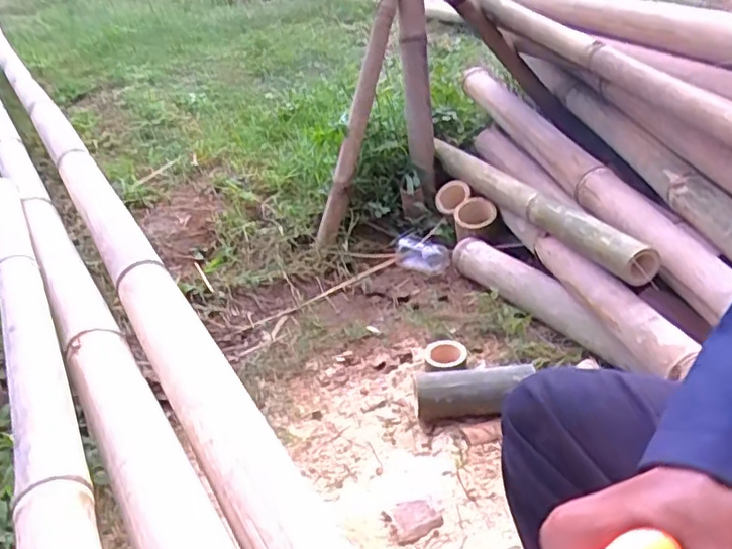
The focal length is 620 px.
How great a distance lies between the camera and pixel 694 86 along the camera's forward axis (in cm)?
87.5

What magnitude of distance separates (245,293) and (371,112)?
1.427 ft

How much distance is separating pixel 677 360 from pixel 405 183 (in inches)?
26.36

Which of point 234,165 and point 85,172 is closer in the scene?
point 85,172

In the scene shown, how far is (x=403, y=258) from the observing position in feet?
3.945

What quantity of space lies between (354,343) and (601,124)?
0.604m

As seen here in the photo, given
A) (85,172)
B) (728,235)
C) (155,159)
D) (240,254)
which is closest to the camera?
(728,235)

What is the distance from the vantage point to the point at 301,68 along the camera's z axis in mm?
1856

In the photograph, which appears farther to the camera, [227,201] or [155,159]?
[155,159]

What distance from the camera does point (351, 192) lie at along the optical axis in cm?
124.5

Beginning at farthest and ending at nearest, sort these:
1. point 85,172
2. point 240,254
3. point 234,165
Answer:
1. point 234,165
2. point 240,254
3. point 85,172

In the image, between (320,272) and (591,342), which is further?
(320,272)

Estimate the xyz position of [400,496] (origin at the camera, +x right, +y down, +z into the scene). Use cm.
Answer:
(4.1, 26.5, 74.1)

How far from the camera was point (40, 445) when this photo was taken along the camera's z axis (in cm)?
50.1

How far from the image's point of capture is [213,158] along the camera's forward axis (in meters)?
1.496

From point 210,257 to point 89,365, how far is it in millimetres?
588

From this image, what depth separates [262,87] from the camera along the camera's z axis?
1.800 metres

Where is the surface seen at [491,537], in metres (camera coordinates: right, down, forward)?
(0.137, 0.287, 0.678)

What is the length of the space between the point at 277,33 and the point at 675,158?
1.525m

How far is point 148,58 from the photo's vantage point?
2.292 m

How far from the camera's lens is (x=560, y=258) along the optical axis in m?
0.951

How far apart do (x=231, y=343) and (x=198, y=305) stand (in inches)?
4.84

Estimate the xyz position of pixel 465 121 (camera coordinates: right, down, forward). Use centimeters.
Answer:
(23.1, -35.4, 143.7)
